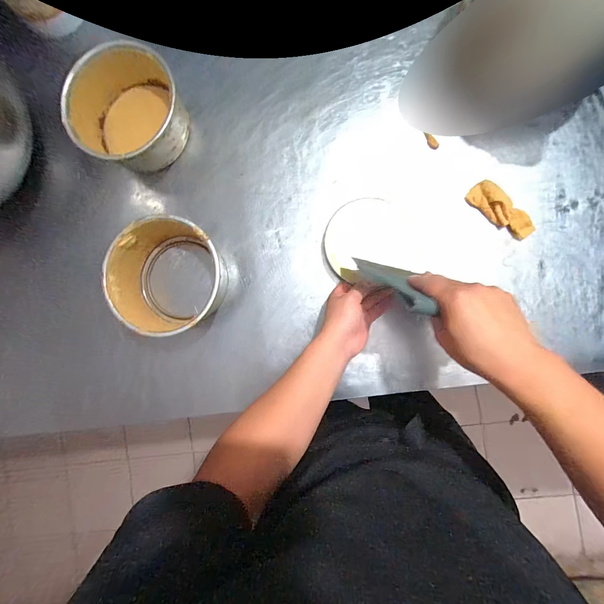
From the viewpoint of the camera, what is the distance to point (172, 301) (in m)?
0.479

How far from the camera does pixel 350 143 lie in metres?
0.452

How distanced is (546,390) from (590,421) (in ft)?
0.105

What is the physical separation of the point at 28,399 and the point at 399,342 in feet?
2.297

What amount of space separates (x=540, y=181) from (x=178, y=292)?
1.844ft

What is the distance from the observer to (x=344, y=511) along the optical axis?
31.7 cm

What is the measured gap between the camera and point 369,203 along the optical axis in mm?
447

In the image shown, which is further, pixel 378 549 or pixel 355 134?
pixel 355 134

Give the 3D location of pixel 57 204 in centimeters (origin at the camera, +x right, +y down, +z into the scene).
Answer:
(-43.1, -17.2, 52.6)

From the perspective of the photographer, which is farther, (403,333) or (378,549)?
(403,333)

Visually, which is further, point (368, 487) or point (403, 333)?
point (403, 333)

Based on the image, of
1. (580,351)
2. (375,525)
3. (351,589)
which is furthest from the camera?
(580,351)

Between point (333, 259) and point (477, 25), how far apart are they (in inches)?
15.47

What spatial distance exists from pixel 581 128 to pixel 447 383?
16.29 inches

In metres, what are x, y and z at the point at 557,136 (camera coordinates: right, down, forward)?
(0.366, -0.238, 0.429)

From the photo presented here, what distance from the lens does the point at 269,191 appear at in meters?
0.466

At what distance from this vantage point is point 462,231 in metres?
0.443

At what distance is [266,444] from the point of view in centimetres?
30.8

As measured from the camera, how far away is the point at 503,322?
0.852 feet

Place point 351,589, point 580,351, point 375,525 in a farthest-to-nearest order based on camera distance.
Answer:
point 580,351
point 375,525
point 351,589

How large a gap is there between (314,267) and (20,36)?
541 mm

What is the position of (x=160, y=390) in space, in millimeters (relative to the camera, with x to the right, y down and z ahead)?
(-219, 137, 461)

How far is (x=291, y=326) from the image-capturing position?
0.454 metres
